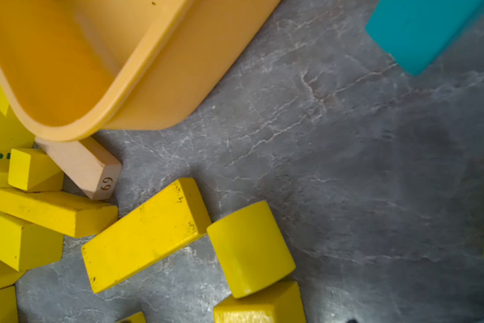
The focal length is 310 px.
Query: If the plain tan wooden block seen at column 83, row 158 were shoved straight toward the yellow block seen at column 170, row 221, which way would it slide in the camera's view, right or left?
Result: Right.
Query: If this photo were mirrored horizontally, would the yellow block seen at column 170, row 221 appear to the right or left of the plain tan wooden block seen at column 83, row 158?
Result: Left.
